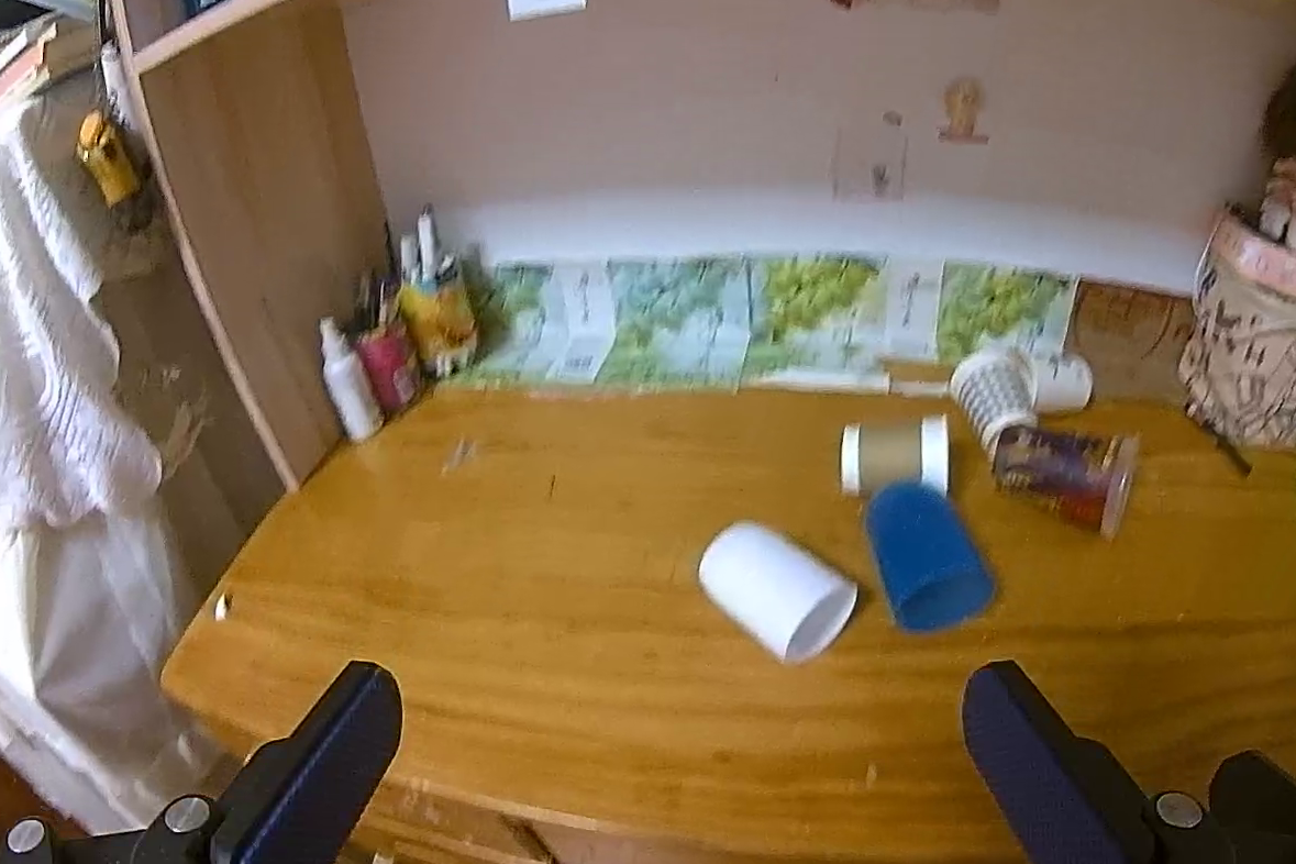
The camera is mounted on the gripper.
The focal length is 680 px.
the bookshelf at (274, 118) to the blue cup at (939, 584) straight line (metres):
0.728
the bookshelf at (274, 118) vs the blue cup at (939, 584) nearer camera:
blue cup
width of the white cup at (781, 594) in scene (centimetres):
6.4
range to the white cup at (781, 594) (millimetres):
416
